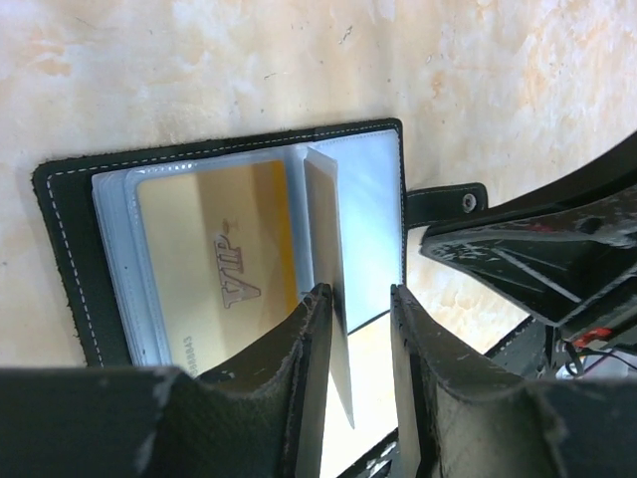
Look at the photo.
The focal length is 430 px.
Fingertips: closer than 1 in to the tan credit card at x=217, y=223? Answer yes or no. No
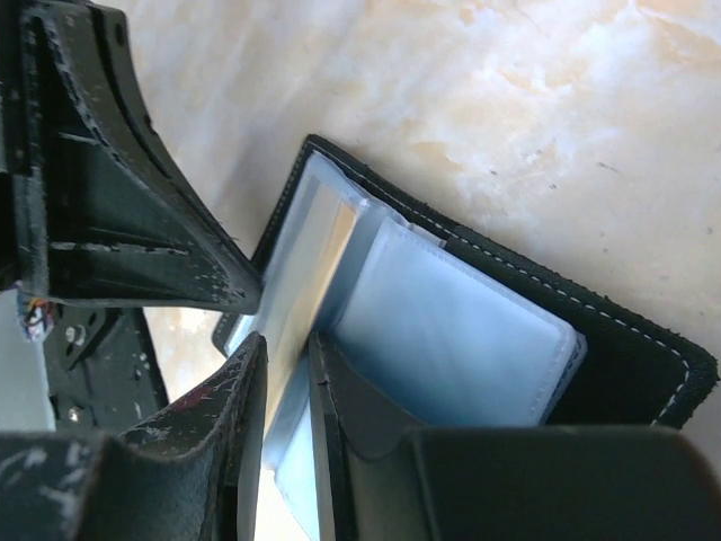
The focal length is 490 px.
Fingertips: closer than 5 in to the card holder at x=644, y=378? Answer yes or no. Yes
